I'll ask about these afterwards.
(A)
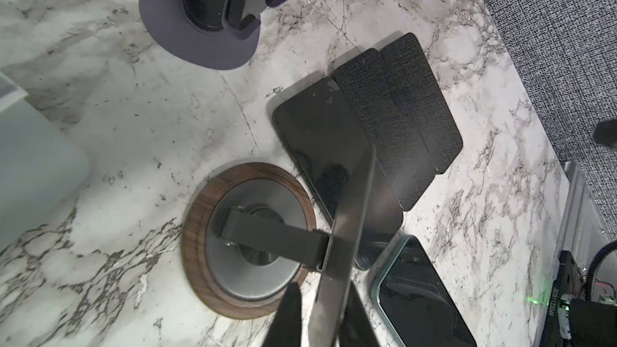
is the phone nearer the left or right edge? Right
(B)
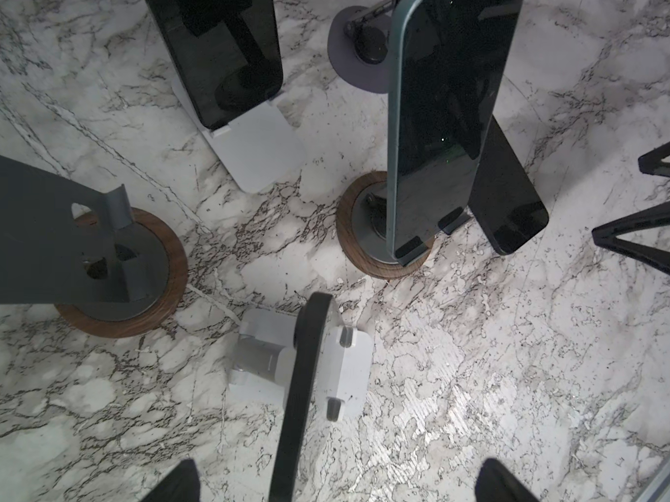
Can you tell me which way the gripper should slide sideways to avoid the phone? Right
